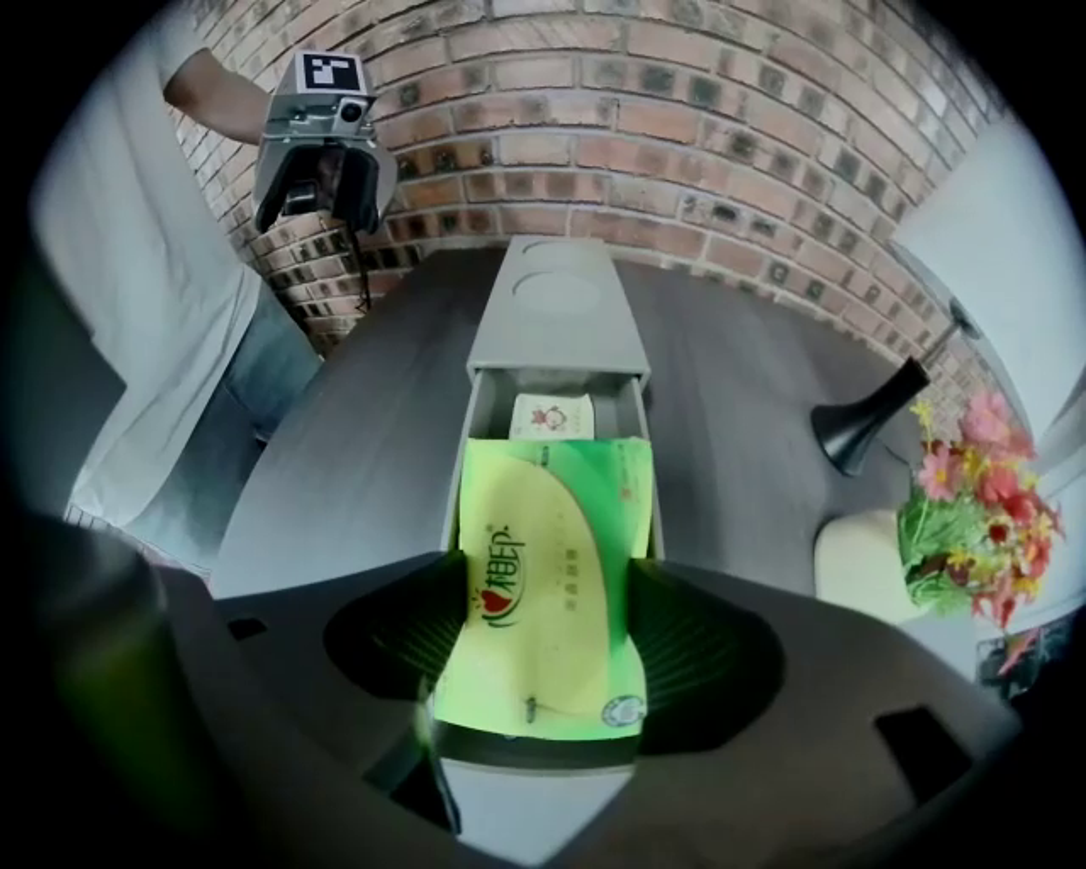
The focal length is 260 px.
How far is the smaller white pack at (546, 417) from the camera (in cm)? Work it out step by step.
Physical span ≈ 5.9 cm
Edges: (513, 417), (593, 417)
Span in pixels = 593 − 513 = 80 px
Depth = focal length × physical span / span in pixels = 260 × 5.9 / 80 = 19.2 cm
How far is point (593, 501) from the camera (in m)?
0.10
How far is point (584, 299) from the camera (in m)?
0.17
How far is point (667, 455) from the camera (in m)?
0.20
